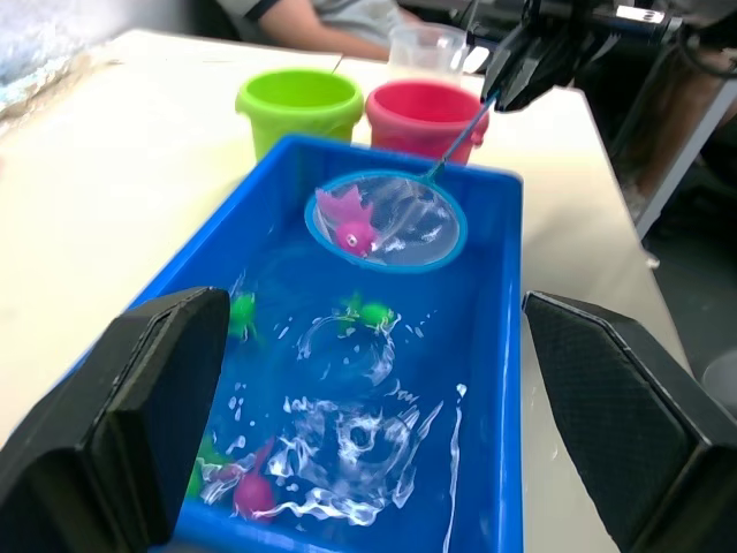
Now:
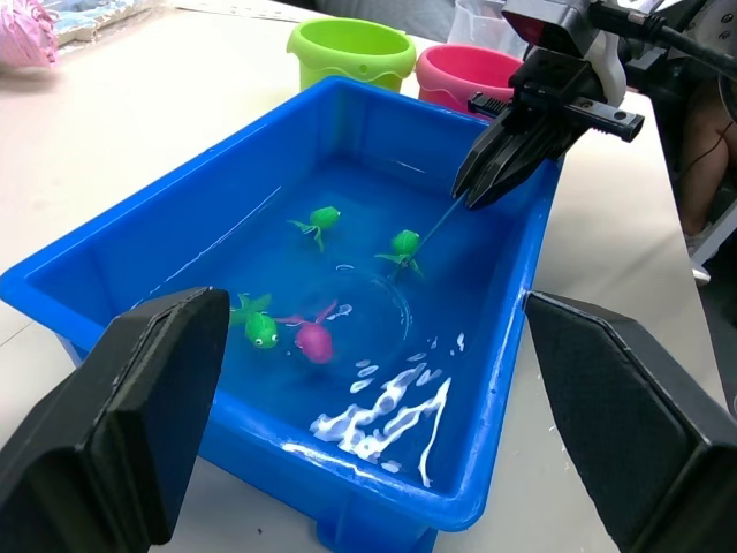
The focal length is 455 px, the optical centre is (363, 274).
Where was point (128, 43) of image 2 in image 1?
[63, 110]
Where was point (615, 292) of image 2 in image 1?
hidden
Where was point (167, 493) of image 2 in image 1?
on the gripper
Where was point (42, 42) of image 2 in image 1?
out of view
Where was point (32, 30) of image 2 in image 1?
out of view
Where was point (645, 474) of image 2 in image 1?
on the gripper
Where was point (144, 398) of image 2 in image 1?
on the gripper
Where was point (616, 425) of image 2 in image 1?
on the gripper
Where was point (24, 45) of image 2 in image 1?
out of view
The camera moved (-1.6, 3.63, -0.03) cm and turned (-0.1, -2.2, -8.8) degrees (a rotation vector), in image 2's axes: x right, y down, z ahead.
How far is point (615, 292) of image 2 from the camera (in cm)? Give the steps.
Same point in image 1: hidden, so can't triangulate
Depth: about 32.8 cm
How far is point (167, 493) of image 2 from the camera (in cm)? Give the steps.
Same point in image 1: it moves with the camera, so can't triangulate
Depth: about 6.6 cm
